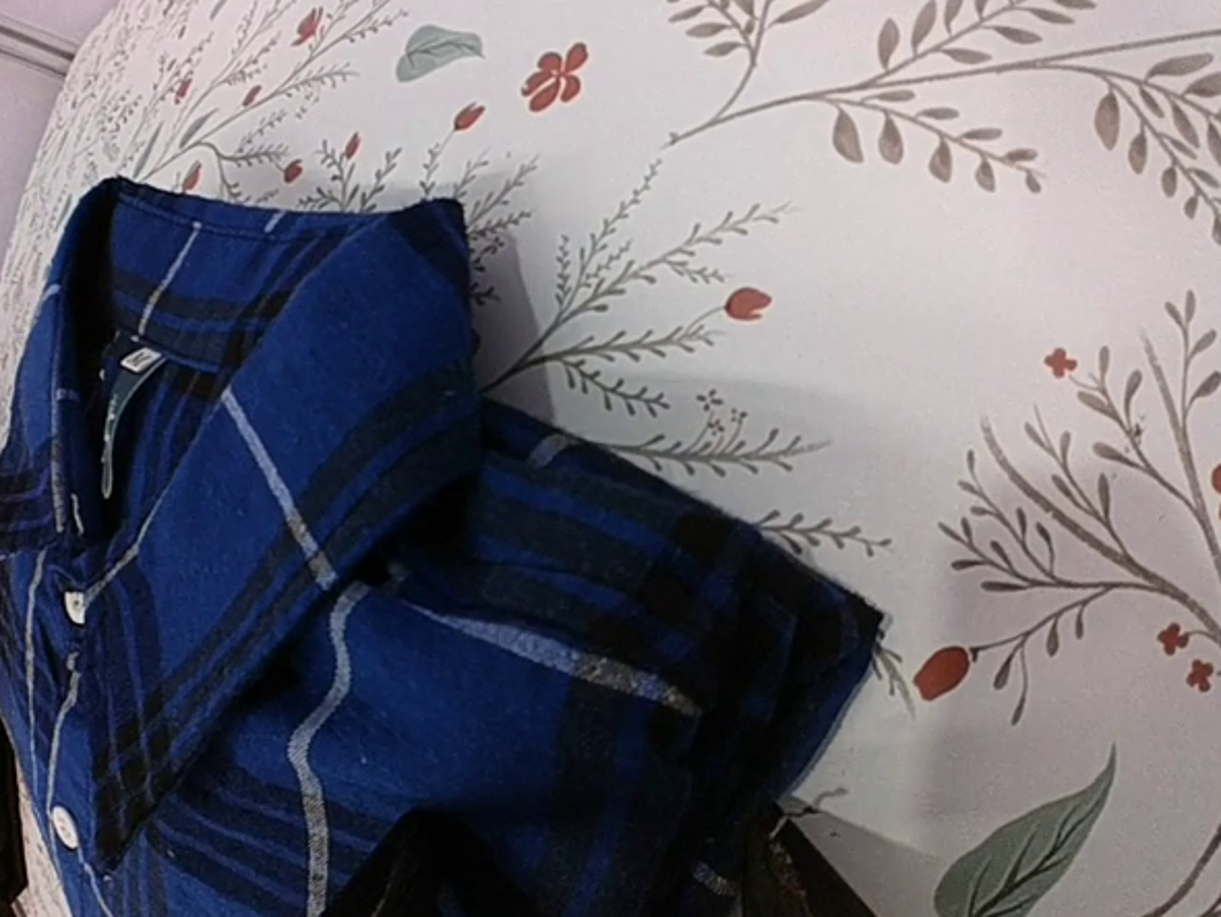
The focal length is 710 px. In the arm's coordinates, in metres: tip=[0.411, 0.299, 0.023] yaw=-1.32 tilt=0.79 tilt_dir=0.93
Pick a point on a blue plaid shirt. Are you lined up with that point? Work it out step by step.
Blue plaid shirt: pixel (373, 609)
Going straight down, the gripper lands at: (590, 839)
Gap right in the picture ≈ -0.024 m
Gap up in the picture ≈ 0.034 m
Picture right, in the arm's axes = (cos(yaw), sin(yaw)) = (cos(-1.32), sin(-1.32)) = (0.248, -0.969)
Picture up, in the arm's axes = (-sin(yaw), cos(yaw)) = (0.969, 0.248)
Move = gap right * picture right + gap up * picture up = -0.024 * (0.248, -0.969) + 0.034 * (0.969, 0.248) = (0.027, 0.032) m
Target = tip + move = (0.411, 0.299) + (0.027, 0.032) = (0.438, 0.331) m
Length of the move = sqrt(0.027^2 + 0.032^2) = 0.042 m
Lined up (within 0.02 m)? 0.042 >= 0.02, so no
